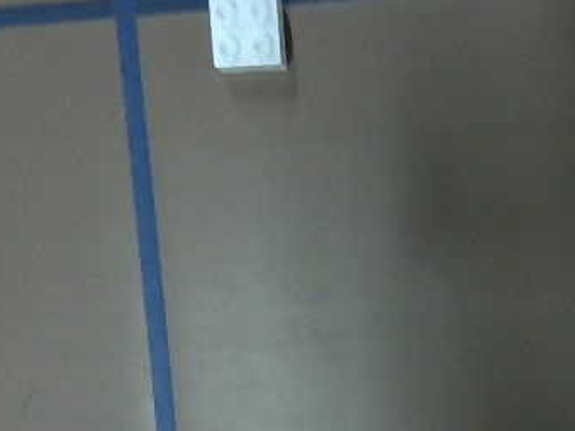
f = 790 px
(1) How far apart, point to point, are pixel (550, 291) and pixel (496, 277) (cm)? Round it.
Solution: 3 cm.
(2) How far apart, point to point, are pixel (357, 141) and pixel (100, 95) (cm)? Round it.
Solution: 13 cm.
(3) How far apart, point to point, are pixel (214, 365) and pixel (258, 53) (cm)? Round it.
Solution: 16 cm.
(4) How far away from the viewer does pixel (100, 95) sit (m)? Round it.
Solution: 0.41 m.
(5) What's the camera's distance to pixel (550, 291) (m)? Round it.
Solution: 0.38 m.
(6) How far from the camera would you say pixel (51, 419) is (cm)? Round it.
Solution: 42 cm.
